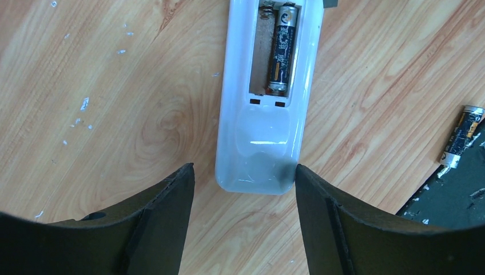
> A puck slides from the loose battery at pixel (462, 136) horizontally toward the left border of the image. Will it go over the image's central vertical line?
Yes
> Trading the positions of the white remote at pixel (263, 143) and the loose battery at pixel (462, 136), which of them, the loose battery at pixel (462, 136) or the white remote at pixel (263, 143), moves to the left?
The loose battery
